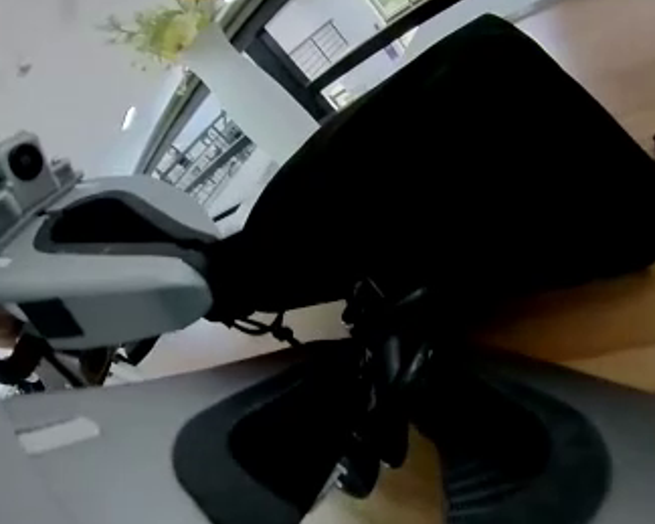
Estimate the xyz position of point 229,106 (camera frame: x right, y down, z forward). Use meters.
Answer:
(-0.152, -0.220, 0.414)

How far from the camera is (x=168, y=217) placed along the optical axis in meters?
0.117

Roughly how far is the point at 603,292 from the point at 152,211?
0.186m

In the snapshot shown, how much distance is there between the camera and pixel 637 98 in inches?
4.12

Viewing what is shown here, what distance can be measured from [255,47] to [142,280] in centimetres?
67.4

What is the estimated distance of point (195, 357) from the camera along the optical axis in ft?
1.194

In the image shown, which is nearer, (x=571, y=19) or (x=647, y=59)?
(x=647, y=59)

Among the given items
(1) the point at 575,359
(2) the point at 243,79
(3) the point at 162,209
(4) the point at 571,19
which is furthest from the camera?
(2) the point at 243,79

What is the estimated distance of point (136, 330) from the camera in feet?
0.313

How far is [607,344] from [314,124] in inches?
17.96

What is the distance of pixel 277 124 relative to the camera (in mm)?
426

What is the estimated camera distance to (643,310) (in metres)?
0.080

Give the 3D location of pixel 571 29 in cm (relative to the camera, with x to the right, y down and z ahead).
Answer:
(21.9, -20.7, 17.0)

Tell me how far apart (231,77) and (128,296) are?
405 millimetres

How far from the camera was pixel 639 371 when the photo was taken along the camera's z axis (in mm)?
74

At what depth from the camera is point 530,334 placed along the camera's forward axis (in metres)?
0.114

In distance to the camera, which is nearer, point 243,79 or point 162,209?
point 162,209

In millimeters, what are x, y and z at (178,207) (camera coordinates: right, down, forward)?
(-61, -20, 123)

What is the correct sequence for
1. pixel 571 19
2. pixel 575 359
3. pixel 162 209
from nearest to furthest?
pixel 575 359
pixel 162 209
pixel 571 19

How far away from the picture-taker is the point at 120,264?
0.298 feet

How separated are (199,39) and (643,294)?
0.501m

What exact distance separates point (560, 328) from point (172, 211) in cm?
16.4
